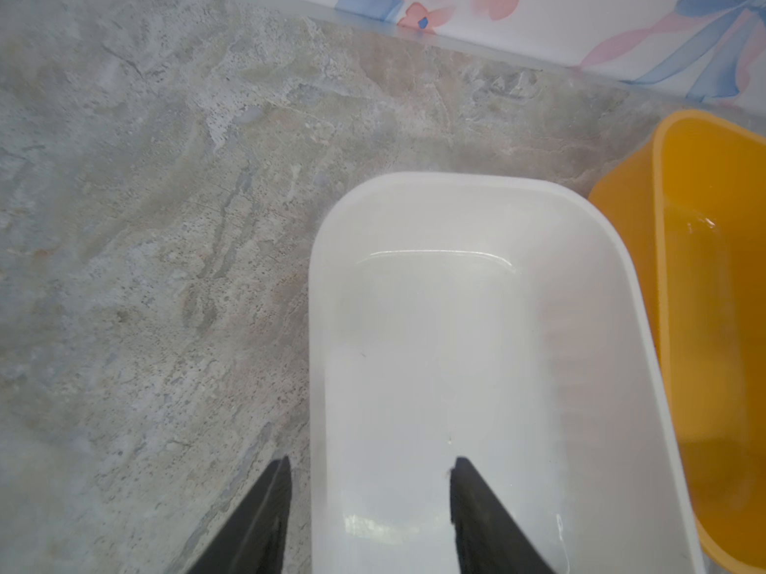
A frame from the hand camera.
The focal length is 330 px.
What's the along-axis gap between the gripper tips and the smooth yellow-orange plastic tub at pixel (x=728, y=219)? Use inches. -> 7.6 in in the pointing direction.
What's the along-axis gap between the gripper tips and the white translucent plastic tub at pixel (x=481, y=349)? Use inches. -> 4.3 in in the pointing direction.
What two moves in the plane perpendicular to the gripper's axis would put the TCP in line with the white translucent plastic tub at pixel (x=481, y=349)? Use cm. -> Go 7.2 cm to the right and 3.9 cm down.
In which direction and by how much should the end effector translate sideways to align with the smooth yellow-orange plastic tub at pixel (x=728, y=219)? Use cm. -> Approximately 28.8 cm to the right.
